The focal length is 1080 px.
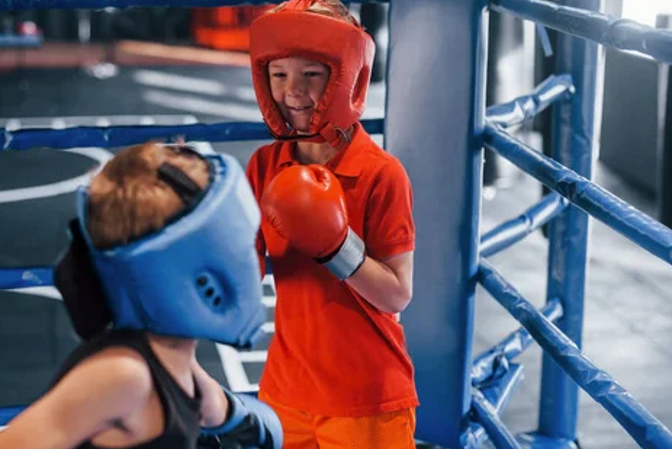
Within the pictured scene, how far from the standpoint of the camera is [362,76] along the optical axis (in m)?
1.78

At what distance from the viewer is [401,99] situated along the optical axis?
2.24 m

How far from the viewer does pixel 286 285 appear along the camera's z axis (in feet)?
5.86

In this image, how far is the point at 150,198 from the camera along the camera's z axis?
47.9 inches

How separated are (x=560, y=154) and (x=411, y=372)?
2.74 feet

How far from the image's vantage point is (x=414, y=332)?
2297mm

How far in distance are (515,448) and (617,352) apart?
1.84 m

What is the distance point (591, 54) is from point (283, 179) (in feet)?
3.51

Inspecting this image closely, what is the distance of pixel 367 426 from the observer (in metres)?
1.75

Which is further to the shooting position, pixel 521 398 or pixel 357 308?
pixel 521 398

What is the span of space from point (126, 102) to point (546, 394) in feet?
20.6

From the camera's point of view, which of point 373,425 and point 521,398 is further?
point 521,398

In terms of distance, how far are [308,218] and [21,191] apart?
14.8 feet

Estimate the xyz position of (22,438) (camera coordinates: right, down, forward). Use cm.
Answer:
(-34, 23, 115)

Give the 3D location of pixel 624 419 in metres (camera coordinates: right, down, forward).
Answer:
(0.41, 0.28, 1.54)

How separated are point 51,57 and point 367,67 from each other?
9.90 metres

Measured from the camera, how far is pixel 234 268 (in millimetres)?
1253

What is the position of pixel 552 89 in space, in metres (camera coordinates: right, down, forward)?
(0.47, -0.29, 2.35)

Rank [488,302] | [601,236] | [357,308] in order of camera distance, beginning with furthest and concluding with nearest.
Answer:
[601,236] → [488,302] → [357,308]

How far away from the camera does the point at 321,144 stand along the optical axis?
1806mm

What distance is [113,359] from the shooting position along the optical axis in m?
1.22

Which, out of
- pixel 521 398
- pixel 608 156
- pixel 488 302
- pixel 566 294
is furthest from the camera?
pixel 608 156

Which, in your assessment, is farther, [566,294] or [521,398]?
[521,398]
